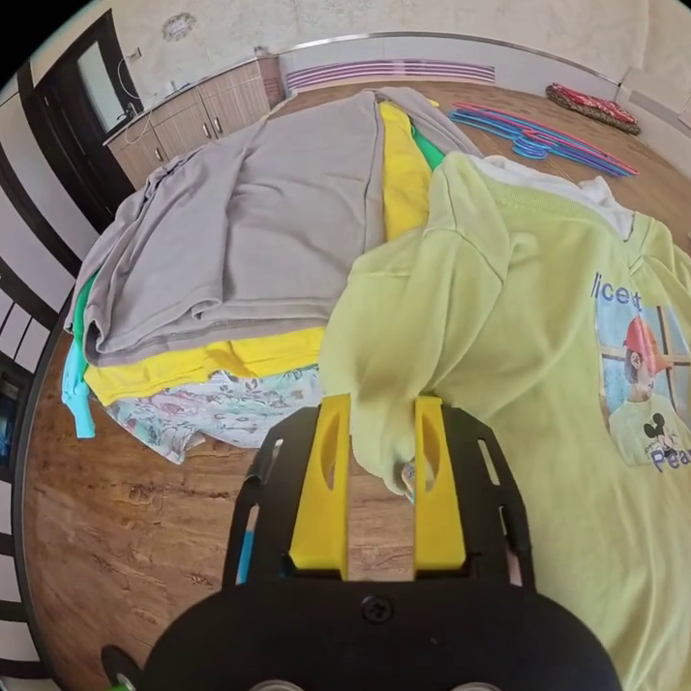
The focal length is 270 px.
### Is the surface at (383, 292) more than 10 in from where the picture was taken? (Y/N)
N

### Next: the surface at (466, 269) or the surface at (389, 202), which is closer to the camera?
the surface at (466, 269)

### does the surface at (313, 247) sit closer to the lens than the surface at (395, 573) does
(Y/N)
Y

